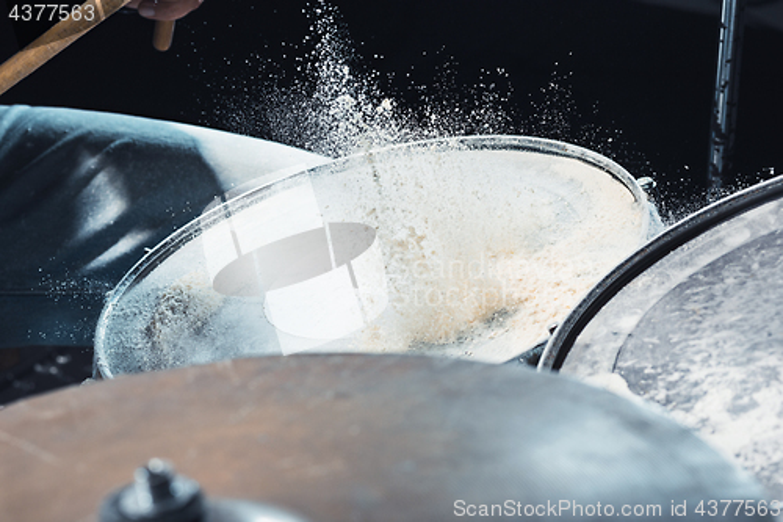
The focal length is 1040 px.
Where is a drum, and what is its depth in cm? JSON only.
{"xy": [382, 259], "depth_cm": 64.2}
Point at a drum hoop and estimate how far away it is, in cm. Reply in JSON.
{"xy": [346, 163], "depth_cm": 73.9}
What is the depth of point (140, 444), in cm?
36.6
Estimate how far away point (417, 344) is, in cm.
58.2
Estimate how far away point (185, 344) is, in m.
0.625
